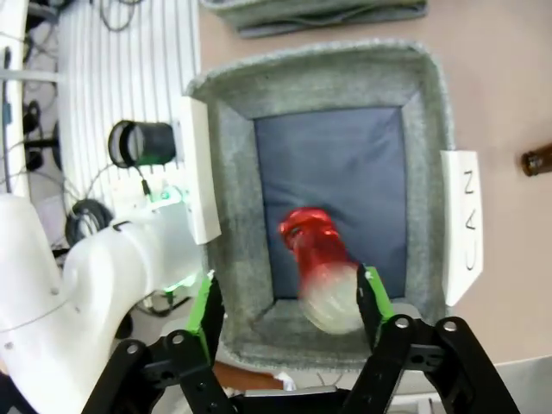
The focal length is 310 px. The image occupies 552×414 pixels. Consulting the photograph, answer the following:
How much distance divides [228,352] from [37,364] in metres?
0.202

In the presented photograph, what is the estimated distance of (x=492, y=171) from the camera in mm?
285

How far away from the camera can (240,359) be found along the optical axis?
0.299m

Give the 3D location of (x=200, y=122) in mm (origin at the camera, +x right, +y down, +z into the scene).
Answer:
(-69, -83, 276)

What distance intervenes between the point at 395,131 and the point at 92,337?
0.395m

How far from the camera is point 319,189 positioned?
0.336 metres

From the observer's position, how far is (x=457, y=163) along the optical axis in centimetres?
21.2

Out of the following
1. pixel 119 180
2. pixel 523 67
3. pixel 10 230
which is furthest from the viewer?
pixel 119 180

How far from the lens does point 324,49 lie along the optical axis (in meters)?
0.219

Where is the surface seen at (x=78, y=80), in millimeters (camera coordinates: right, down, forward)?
(-455, -303, 577)

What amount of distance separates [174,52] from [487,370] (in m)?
0.606

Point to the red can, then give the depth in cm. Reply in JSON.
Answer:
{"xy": [319, 258], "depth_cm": 23.2}

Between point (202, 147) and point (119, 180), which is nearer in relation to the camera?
point (202, 147)

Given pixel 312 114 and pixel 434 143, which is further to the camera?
pixel 312 114

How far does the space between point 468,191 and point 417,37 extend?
0.578 ft

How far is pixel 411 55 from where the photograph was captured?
212 mm

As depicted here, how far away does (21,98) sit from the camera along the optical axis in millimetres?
518

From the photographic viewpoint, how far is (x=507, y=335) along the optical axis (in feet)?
1.007

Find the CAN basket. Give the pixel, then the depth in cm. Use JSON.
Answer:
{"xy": [234, 172], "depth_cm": 33.4}
